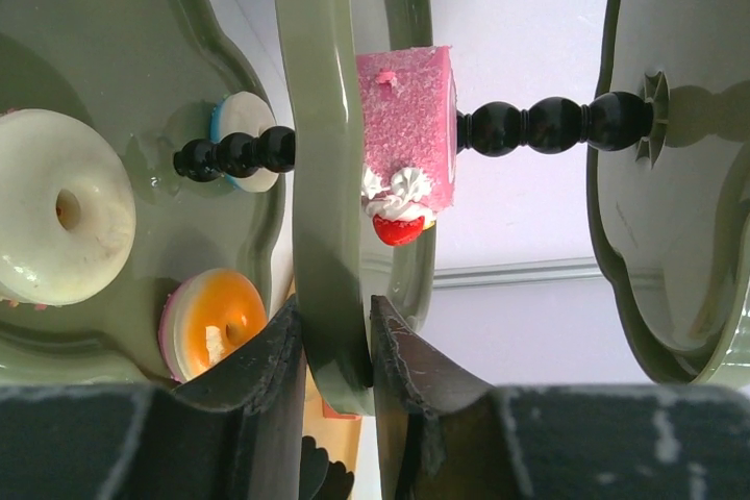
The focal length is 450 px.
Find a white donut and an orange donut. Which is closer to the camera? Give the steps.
White donut: pixel (31, 208), depth ≈ 15.8 cm
Orange donut: pixel (213, 335), depth ≈ 23.2 cm
Depths: 15.8 < 23.2
Closer to the camera: white donut
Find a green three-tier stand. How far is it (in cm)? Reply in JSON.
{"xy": [321, 157], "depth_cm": 11.0}
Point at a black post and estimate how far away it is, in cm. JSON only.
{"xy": [536, 123], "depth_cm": 15.9}
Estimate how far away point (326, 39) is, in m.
0.103
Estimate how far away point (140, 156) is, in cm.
23.0
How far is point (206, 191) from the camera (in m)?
0.277
